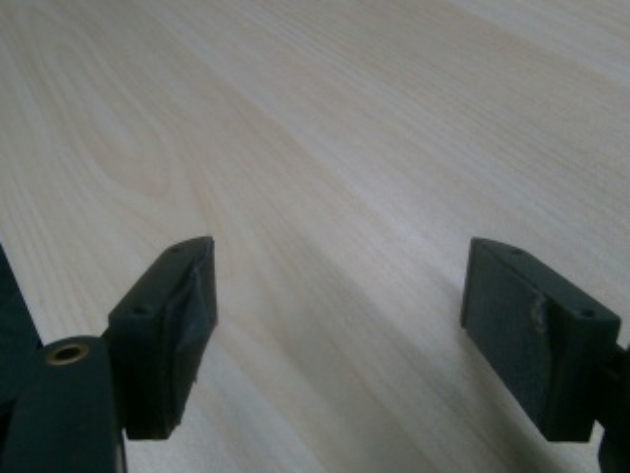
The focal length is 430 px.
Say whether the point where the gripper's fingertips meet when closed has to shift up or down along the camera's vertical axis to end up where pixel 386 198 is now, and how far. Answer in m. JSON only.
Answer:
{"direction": "up", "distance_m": 0.018}

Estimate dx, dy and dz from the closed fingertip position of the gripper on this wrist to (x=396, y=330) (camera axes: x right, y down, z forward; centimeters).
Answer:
(1.7, 1.9, 0.4)

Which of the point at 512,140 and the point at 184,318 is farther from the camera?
the point at 512,140

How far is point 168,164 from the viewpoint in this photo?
161 millimetres

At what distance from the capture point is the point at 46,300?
14.7 cm

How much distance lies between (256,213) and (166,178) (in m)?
0.04

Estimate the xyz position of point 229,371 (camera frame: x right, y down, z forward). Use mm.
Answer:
(-25, 39, 122)

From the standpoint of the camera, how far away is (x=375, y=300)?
122mm

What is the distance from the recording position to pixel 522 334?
0.252 ft

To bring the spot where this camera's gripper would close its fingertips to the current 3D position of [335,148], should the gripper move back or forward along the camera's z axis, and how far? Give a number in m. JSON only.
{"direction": "forward", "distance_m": 0.034}

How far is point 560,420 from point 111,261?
138mm

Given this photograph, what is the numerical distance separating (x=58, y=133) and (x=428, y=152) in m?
0.16

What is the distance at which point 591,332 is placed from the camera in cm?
6.5

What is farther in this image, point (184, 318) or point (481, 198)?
point (481, 198)

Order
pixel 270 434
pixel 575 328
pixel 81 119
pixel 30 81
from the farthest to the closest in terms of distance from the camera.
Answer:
pixel 30 81 → pixel 81 119 → pixel 270 434 → pixel 575 328

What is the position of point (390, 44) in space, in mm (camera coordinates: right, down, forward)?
(28, -72, 161)

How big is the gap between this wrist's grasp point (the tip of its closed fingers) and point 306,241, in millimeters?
23

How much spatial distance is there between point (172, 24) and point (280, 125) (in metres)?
0.09

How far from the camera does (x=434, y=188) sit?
0.433ft

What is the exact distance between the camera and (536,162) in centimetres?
12.8

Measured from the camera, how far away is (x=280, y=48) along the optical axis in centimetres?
17.4

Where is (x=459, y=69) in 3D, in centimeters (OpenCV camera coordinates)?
(5.0, -5.8, 14.9)

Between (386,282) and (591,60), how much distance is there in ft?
0.32

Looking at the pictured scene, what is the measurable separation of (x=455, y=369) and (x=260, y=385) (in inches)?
2.05

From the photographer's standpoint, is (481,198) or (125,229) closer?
(481,198)

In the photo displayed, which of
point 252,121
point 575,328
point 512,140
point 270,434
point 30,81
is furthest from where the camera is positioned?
point 30,81

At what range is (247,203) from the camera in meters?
0.14
